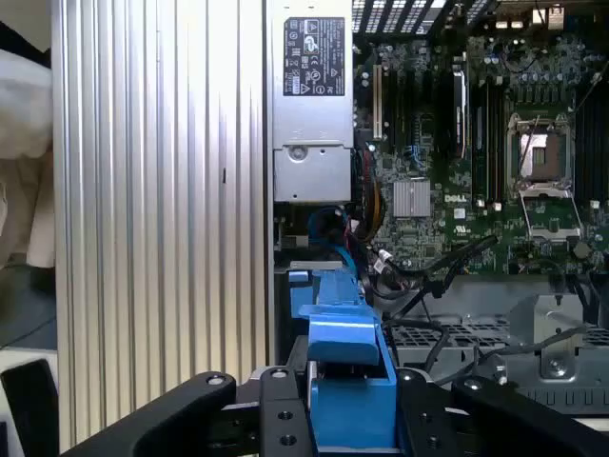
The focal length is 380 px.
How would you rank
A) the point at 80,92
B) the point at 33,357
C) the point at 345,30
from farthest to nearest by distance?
the point at 33,357 > the point at 80,92 > the point at 345,30

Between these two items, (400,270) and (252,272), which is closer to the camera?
(400,270)

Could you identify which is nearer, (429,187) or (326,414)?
(326,414)

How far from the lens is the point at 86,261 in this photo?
1.563 feet

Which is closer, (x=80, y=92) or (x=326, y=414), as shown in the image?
(x=326, y=414)

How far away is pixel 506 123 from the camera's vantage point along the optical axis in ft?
1.448

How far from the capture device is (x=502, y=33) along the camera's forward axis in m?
0.432

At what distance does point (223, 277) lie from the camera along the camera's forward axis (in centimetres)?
47.7

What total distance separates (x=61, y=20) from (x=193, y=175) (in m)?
0.259

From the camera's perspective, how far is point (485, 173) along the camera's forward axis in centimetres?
42.9

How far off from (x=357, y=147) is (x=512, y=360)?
0.875 ft

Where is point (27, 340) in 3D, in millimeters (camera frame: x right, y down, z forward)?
(-492, 191, 658)

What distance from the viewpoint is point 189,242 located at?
47.4 cm

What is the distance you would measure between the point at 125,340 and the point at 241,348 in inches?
5.82

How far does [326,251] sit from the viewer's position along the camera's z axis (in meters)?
0.374

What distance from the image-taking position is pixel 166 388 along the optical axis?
1.567 ft

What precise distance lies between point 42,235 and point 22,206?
0.058 m

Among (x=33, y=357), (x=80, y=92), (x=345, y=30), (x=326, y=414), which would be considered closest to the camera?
(x=326, y=414)

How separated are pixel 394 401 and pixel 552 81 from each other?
0.487 metres

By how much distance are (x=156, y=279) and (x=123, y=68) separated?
0.269 meters

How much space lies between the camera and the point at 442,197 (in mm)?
450

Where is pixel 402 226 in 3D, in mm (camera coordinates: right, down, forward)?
(117, -8, 452)

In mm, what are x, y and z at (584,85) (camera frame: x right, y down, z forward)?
(330, -174, 439)
